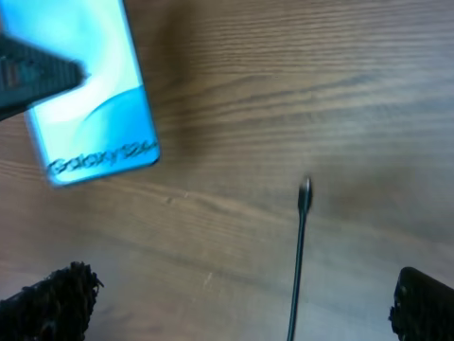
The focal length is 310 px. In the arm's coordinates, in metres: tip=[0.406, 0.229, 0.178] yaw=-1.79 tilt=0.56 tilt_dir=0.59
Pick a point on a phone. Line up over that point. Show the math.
Phone: at (90, 124)
Spot straight below the gripper: (336, 200)
Gap right in the image ≈ -0.152 m
Gap up in the image ≈ 0.059 m
Image right, in the arm's axes = (cos(yaw), sin(yaw)) = (cos(-1.79), sin(-1.79)) = (-0.217, -0.976)
Image up, in the arm's axes = (-sin(yaw), cos(yaw)) = (0.976, -0.217)
Move = gap right · image right + gap up · image up = -0.152 · (-0.217, -0.976) + 0.059 · (0.976, -0.217) = (0.091, 0.136) m
Goal = tip + move = (0.406, 0.229) + (0.091, 0.136) = (0.497, 0.365) m
Length of the move = √(0.091² + 0.136²) = 0.164 m
Lined up before moving (within 0.02 m)? 0.164 ≥ 0.02, so no
